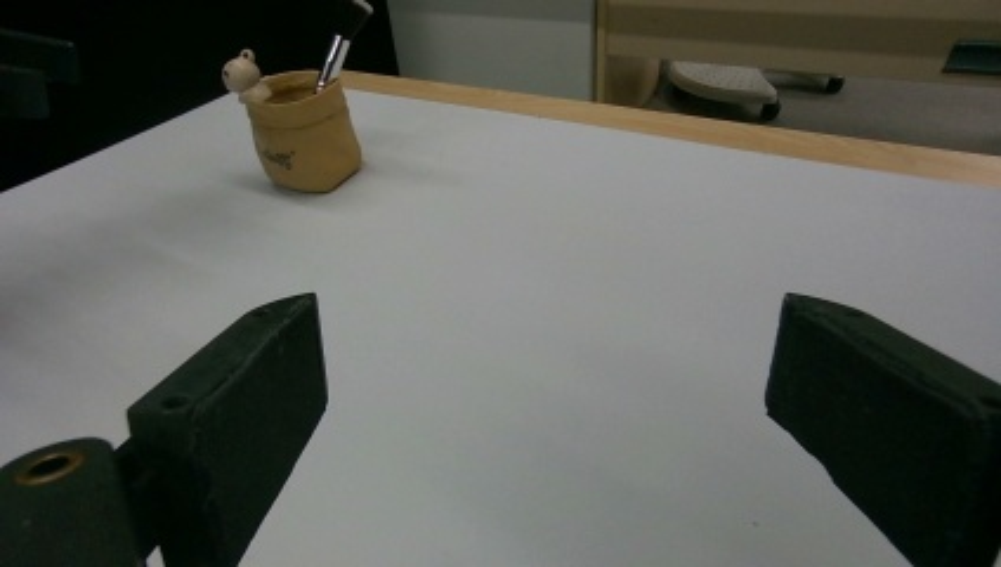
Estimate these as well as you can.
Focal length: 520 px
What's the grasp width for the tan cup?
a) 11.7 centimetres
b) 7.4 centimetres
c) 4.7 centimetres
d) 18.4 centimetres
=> b) 7.4 centimetres
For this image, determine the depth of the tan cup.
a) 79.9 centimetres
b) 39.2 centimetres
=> b) 39.2 centimetres
